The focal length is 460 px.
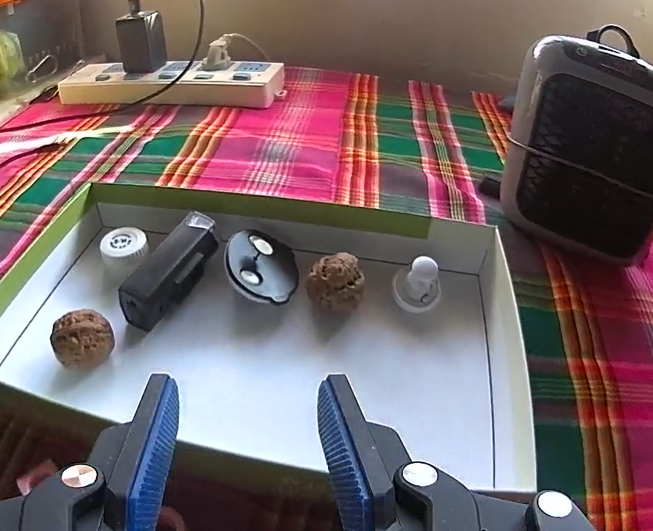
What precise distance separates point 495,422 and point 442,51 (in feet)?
1.612

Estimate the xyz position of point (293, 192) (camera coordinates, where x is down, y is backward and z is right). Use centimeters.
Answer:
(-5.0, -31.1, -2.2)

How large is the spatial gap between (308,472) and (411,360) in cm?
9.1

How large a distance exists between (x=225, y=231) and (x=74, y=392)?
4.88 inches

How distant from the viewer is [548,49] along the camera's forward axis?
0.745ft

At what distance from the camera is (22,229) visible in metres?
0.269

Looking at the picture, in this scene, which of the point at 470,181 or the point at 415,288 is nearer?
the point at 415,288

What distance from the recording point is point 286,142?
36.6cm

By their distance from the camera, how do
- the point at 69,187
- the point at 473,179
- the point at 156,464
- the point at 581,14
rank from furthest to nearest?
the point at 581,14, the point at 473,179, the point at 69,187, the point at 156,464

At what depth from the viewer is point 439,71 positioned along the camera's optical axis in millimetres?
550

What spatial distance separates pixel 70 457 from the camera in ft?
0.518

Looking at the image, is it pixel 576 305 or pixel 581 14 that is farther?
pixel 581 14

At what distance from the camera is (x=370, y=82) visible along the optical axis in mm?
494

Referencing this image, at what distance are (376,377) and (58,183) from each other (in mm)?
281

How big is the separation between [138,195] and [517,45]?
50.0 cm

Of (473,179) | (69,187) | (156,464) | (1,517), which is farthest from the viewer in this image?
(473,179)

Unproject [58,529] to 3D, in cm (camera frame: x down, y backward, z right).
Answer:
(4.3, -5.6, -4.1)

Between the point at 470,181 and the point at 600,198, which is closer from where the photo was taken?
the point at 600,198

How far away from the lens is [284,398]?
192 millimetres

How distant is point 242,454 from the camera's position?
13.4 centimetres

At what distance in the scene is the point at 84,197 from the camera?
0.245 metres

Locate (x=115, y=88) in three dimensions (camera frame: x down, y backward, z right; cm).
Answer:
(-19.1, -42.8, -21.8)

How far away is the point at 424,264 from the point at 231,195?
4.28 inches
